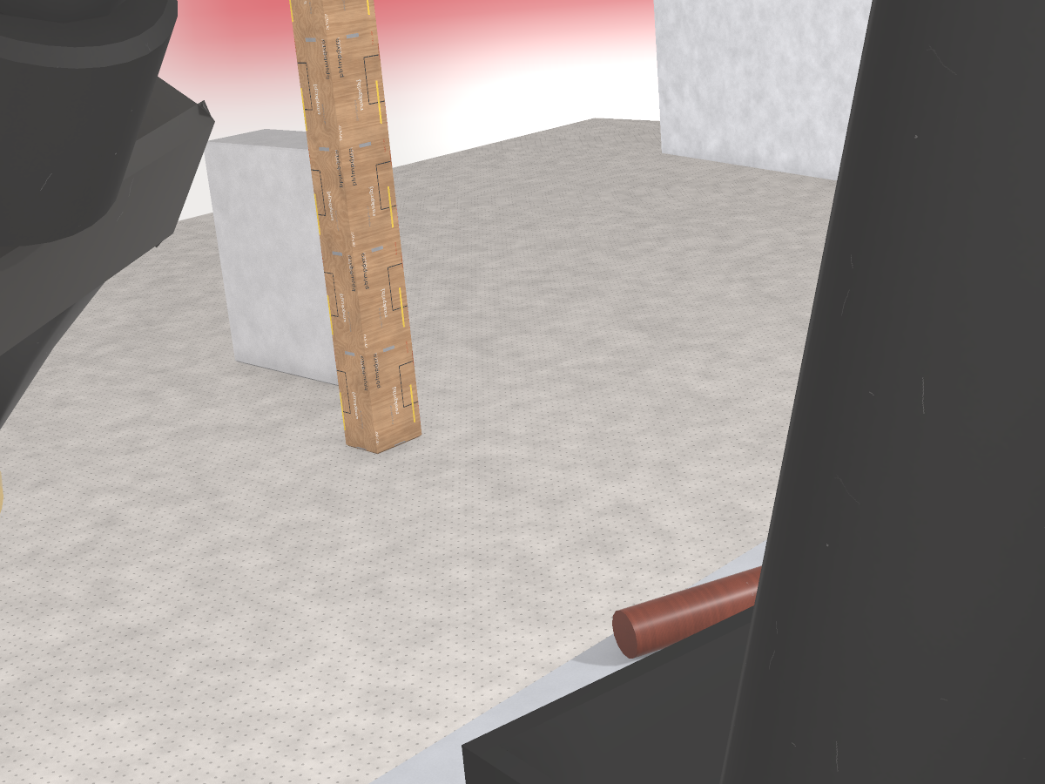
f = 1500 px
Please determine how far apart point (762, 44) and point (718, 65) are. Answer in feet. Point (762, 44) and point (718, 65) are 0.8 ft apart.
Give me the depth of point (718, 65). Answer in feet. Point (718, 65) lies at roughly 17.3 ft from the camera.
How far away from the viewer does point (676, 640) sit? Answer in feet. In this image, the depth of point (676, 640) is roughly 2.5 ft.
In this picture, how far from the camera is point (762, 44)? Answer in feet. Point (762, 44) appears at a camera distance of 16.6 ft.
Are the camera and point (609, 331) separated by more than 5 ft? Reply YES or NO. YES
